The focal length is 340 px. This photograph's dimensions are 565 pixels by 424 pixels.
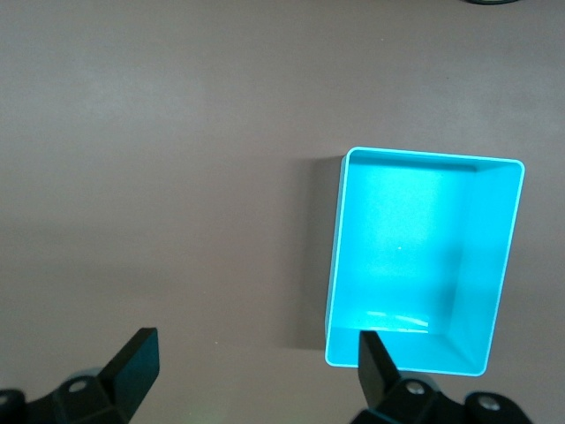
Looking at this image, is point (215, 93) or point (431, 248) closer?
point (215, 93)

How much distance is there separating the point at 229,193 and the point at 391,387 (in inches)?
18.79

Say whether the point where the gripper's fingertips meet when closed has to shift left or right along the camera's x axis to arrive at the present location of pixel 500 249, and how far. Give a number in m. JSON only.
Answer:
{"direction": "right", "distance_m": 0.320}

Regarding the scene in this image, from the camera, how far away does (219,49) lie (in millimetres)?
524

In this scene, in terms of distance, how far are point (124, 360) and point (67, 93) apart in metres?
0.56

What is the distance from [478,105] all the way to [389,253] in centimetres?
27.4

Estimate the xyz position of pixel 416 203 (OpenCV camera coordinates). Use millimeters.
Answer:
(218, -16, 563)

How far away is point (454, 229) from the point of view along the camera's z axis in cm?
57.0

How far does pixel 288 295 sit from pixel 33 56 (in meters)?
0.56

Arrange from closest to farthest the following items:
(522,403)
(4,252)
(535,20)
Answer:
1. (535,20)
2. (4,252)
3. (522,403)

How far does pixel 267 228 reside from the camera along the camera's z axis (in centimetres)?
57.2

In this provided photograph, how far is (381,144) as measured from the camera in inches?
21.53

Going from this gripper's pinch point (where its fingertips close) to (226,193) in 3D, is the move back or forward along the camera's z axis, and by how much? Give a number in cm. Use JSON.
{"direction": "forward", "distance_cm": 39.9}

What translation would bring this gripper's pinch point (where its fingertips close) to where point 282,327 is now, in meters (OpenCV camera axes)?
(0.006, 0.141, 0.439)

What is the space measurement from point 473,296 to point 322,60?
442 mm

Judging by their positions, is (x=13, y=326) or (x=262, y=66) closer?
(x=262, y=66)

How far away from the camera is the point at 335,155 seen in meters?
0.55

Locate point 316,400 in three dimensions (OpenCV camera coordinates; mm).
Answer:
(59, 346, 627)

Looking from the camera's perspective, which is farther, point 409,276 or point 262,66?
point 409,276

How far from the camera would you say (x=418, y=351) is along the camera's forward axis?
548mm

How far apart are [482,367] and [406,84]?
445 mm

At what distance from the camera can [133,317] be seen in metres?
0.60

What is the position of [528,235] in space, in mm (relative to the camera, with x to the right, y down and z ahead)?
(410, 37, 569)

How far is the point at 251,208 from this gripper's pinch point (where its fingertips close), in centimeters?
41.1

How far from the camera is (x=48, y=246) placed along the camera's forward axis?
22.87 inches

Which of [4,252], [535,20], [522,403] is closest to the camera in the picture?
[535,20]

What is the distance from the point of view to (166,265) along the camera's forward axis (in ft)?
1.92
